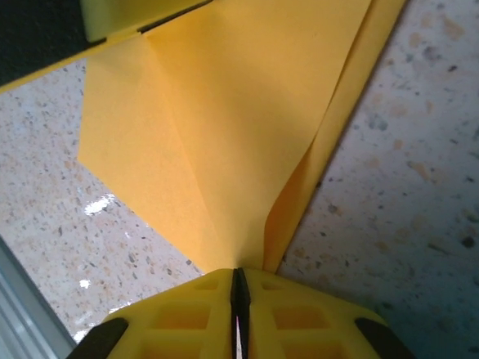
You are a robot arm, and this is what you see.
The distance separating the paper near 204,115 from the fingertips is 50 millimetres.
